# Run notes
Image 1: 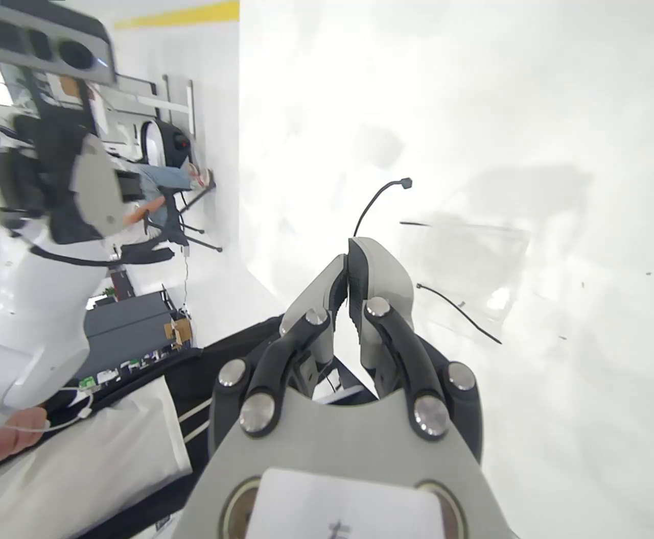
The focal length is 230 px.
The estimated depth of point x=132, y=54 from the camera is 280 cm.
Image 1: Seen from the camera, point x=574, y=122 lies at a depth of 15 cm.
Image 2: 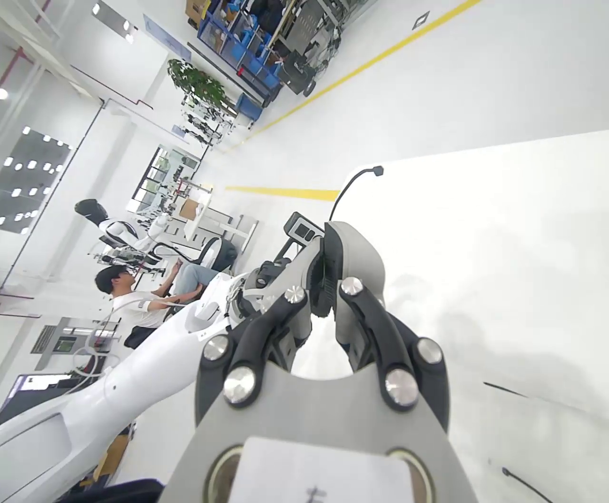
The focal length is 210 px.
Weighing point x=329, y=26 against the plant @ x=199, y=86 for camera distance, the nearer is point x=329, y=26.
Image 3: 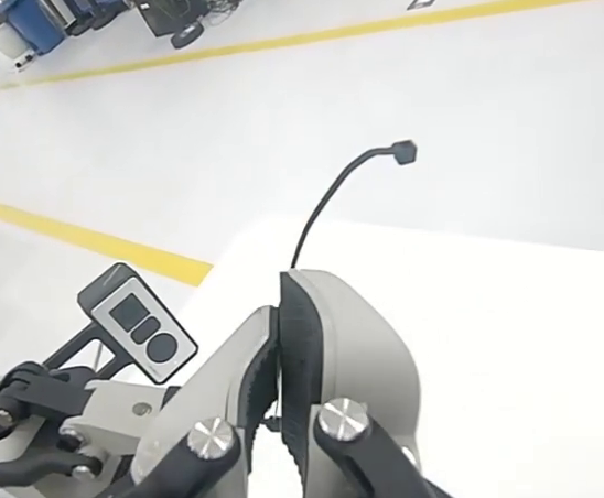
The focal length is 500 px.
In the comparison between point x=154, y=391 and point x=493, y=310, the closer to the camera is point x=154, y=391.
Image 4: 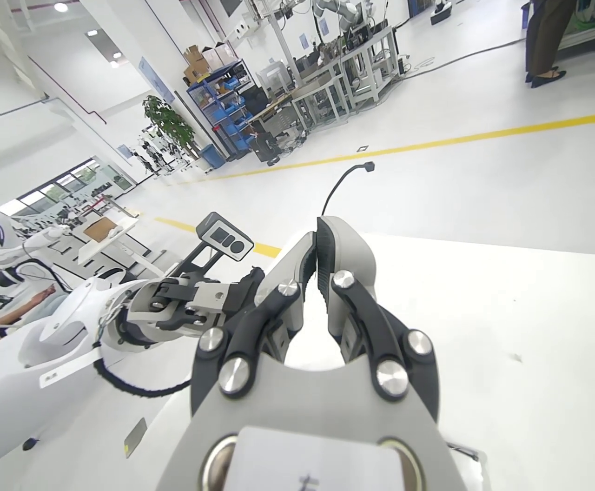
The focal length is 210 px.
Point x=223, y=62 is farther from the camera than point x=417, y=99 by 138 cm.
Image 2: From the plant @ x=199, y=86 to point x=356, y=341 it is 582 cm.
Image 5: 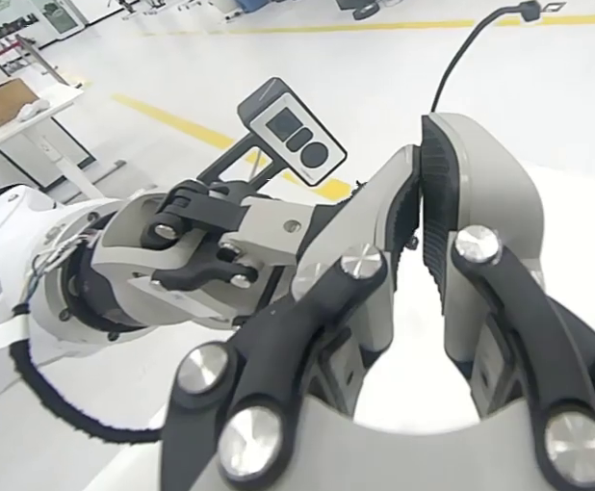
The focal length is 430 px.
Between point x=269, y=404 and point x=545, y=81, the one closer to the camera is point x=269, y=404.
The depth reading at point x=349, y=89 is 246 cm.
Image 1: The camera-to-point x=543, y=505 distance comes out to 21 cm.
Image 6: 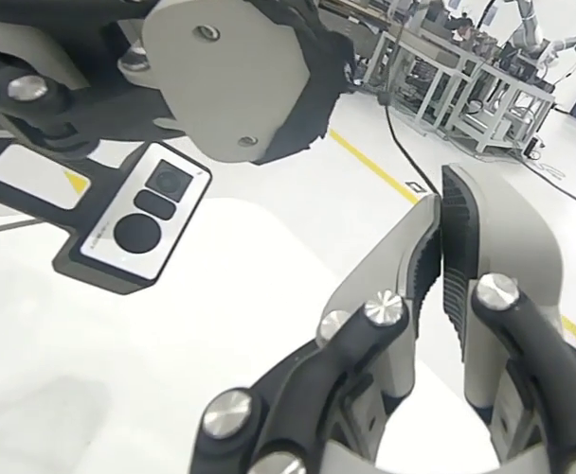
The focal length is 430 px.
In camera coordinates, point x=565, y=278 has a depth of 221 cm.
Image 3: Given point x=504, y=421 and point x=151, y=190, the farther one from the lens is point x=151, y=190.
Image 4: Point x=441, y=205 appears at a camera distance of 139 cm.
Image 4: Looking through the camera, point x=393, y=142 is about 228 cm away.
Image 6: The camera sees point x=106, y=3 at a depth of 12 cm.
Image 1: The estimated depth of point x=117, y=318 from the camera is 370 cm.
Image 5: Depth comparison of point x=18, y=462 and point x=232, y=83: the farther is point x=232, y=83.
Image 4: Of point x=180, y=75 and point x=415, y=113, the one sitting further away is point x=180, y=75.
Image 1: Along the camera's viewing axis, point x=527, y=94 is 16 cm out.
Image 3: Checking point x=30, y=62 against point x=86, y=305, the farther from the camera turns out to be point x=30, y=62.
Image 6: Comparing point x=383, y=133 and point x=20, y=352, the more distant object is point x=383, y=133.
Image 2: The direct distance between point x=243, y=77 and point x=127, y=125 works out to 338 cm.
